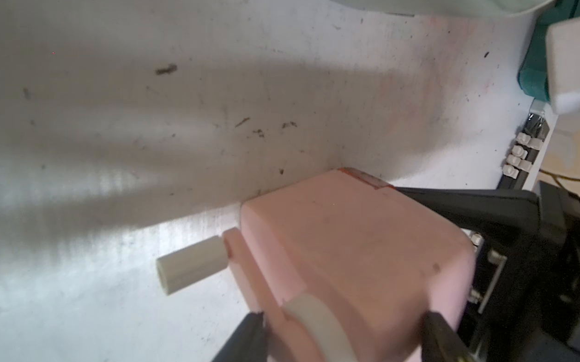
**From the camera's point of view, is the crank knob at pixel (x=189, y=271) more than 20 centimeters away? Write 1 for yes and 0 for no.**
0

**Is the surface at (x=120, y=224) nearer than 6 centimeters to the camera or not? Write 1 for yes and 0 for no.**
0

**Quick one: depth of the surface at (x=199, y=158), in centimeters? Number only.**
11.8

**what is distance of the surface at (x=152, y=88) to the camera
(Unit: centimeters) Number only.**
10.1

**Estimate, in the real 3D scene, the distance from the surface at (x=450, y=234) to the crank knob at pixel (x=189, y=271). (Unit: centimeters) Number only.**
9.3

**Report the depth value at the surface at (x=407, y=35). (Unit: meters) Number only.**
0.151

